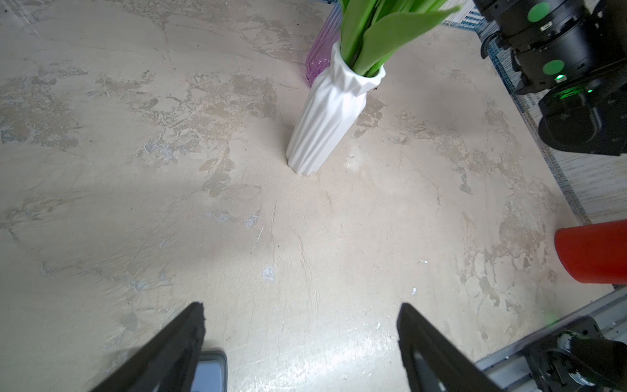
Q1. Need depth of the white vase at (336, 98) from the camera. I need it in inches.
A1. 8.3 in

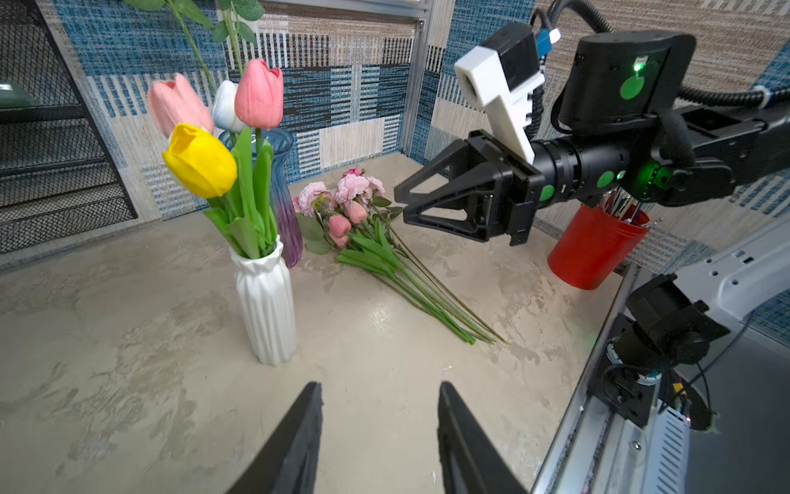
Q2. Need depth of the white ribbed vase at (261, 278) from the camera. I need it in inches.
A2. 11.4 in

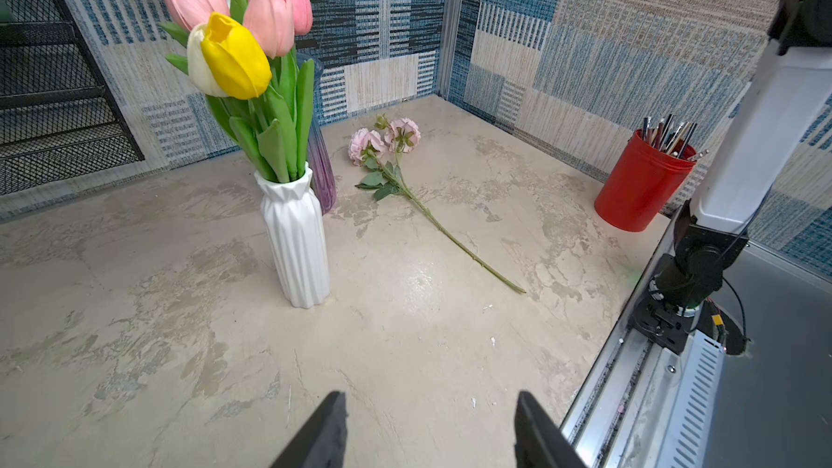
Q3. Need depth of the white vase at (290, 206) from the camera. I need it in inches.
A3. 12.3 in

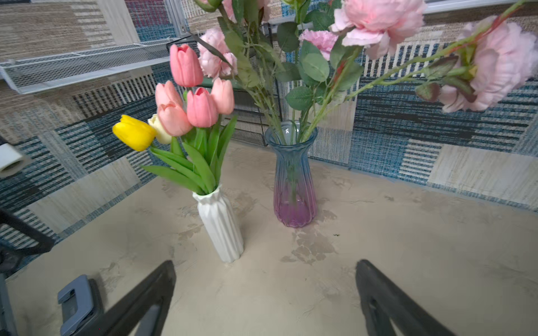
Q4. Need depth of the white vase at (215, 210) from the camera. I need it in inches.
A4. 13.1 in

